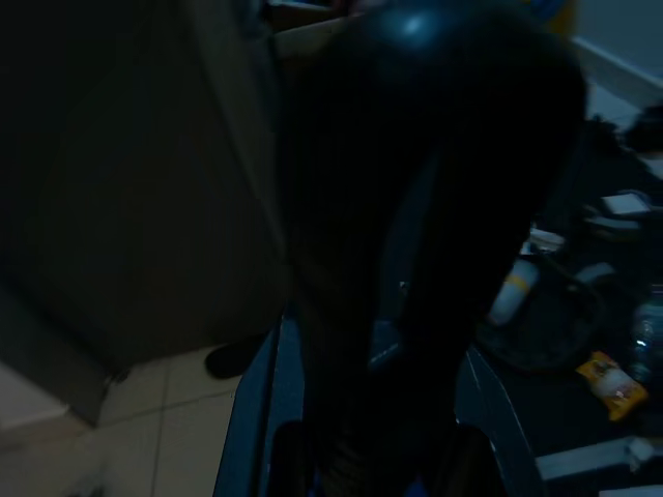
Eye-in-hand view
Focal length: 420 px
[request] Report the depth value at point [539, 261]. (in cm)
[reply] 91.6
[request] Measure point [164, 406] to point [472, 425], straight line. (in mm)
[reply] 973
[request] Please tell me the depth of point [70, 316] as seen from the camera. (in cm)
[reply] 83.8
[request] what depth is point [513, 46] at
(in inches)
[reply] 1.6
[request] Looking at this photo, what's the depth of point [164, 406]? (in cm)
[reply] 90.2
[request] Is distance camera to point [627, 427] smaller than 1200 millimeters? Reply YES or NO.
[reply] YES
